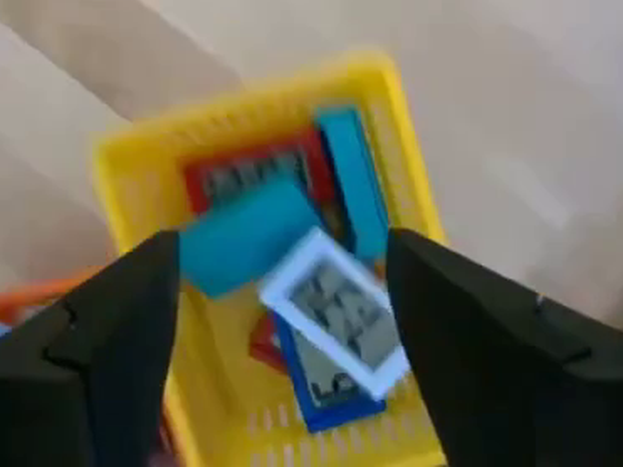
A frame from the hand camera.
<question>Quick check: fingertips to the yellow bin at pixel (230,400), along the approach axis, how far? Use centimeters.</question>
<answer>10.0</answer>
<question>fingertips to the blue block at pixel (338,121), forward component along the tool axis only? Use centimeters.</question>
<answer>10.9</answer>
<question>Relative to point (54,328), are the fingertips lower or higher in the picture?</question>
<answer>higher</answer>
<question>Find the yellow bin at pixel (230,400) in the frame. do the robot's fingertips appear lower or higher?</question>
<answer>higher</answer>
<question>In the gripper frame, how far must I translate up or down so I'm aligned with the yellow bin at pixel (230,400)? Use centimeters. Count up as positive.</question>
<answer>-13.5</answer>
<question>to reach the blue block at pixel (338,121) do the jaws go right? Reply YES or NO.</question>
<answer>YES</answer>
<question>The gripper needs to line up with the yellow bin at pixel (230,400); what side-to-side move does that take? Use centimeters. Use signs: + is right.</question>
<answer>-1.4</answer>
